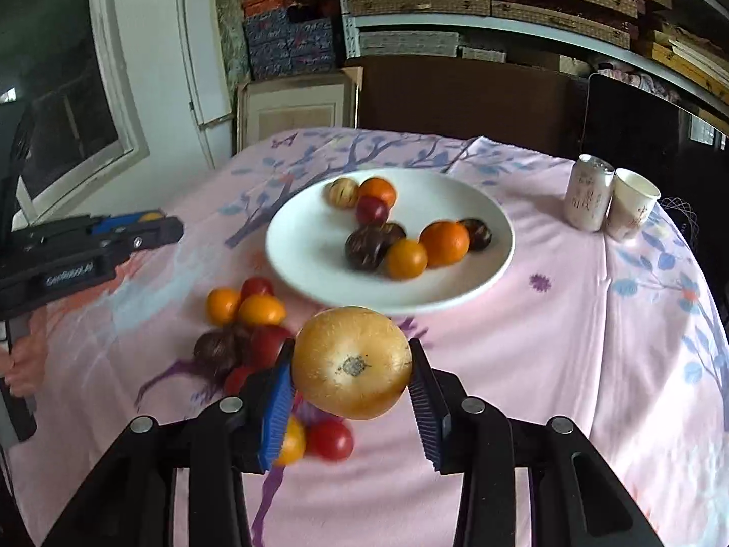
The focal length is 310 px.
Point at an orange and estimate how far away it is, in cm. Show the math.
Position in the image: (445, 240)
Opposite edges: (438, 221), (452, 264)
Size in the image = √((452 − 438)² + (264 − 221)²) = 45 px
Actual size ≈ 4.1 cm
Distance = focal length × actual size / size in the image = 310 × 4.1 / 45 = 28.2 cm
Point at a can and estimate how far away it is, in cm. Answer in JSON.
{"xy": [587, 198], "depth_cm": 29.6}
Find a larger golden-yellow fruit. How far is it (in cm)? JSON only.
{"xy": [352, 360], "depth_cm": 10.1}
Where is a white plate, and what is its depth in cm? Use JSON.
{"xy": [307, 232], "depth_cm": 34.7}
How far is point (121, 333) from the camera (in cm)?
26.2
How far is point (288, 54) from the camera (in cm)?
117.9
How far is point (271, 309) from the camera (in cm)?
24.1
